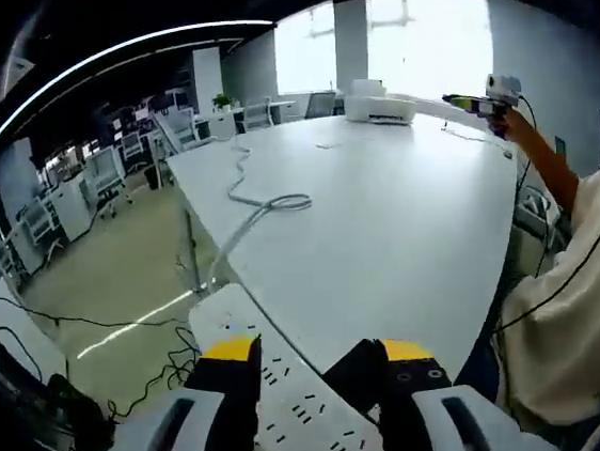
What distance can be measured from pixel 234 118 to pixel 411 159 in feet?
10.687

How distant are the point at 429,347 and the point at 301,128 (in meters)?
1.079

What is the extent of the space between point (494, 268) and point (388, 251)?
6.51 inches

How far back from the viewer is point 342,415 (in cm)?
11.5

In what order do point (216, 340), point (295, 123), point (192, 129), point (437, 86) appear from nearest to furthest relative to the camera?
point (216, 340) < point (295, 123) < point (437, 86) < point (192, 129)

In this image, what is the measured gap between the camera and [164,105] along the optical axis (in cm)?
419.1

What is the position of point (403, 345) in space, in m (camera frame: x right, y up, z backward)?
(0.045, -0.053, -0.081)

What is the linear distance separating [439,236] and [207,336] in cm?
32.7

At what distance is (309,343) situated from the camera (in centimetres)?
18.4

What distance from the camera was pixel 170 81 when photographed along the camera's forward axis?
157.33 inches

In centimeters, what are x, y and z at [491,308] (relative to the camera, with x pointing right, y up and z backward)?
(23.4, -9.9, -18.6)

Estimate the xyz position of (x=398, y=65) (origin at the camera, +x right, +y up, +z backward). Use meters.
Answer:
(1.230, 2.096, -2.159)

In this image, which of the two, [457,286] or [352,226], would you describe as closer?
[457,286]

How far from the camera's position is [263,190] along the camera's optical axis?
460 millimetres

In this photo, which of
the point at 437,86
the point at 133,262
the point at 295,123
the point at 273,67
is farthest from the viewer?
the point at 273,67

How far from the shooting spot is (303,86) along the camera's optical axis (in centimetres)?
358.7

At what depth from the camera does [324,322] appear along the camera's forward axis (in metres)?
0.201

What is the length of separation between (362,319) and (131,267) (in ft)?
6.245

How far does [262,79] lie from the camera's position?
14.117ft

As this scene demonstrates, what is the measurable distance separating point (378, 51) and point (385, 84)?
1.716 feet

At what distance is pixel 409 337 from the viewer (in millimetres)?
174

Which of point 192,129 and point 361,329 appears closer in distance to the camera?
point 361,329

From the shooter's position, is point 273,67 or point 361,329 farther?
point 273,67
